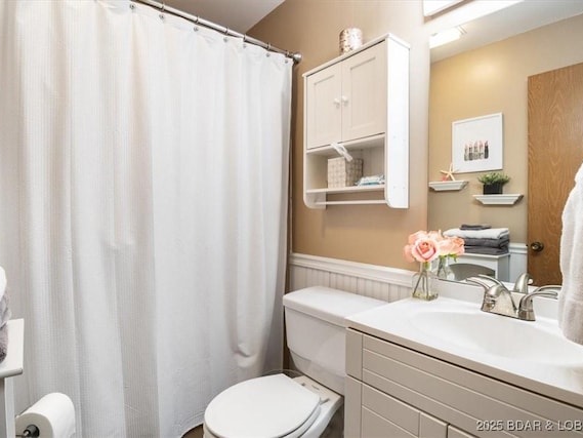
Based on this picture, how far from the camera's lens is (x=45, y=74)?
118 centimetres

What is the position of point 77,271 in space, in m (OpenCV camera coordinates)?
(-0.84, 0.20, 1.25)

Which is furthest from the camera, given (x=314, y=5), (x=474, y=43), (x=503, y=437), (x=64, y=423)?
(x=314, y=5)

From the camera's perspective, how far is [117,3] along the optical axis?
1.32m

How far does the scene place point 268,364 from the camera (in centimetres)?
187

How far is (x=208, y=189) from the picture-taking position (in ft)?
5.27

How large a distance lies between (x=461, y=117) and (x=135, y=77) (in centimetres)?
137

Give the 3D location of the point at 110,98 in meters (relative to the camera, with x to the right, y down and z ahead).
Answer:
(-0.75, -0.50, 1.32)

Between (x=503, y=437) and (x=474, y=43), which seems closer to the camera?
(x=503, y=437)

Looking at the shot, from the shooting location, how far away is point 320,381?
1.41m

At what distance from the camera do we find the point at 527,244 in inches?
42.2

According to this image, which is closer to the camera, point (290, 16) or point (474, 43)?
point (474, 43)

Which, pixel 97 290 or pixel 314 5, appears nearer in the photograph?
pixel 97 290

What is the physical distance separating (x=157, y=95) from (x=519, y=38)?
1.44m

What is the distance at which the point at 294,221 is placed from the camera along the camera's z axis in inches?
79.0

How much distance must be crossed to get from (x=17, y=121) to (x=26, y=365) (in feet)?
2.93

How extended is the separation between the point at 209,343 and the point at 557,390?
4.61 feet

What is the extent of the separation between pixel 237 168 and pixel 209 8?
1200 millimetres

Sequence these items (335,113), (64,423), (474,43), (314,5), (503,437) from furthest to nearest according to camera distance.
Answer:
1. (314,5)
2. (335,113)
3. (474,43)
4. (64,423)
5. (503,437)

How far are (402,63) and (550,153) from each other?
66cm

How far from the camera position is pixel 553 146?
1.01 meters

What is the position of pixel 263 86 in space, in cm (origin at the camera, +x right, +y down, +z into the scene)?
(-16, -75, 179)

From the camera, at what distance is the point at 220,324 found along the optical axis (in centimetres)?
167
